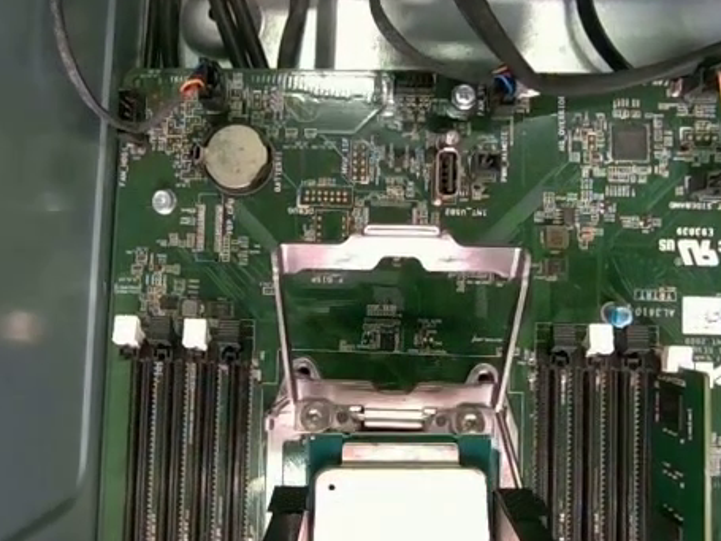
point (8, 238) camera distance: 15 centimeters
Euclidean distance point (331, 164) to point (444, 80): 4 centimeters
point (270, 88) depth (from camera): 20 centimeters
measured distance point (633, 272) to point (8, 238): 17 centimeters
range to point (331, 164): 20 centimeters
depth of point (667, 333): 19 centimeters
depth to point (633, 272): 19 centimeters
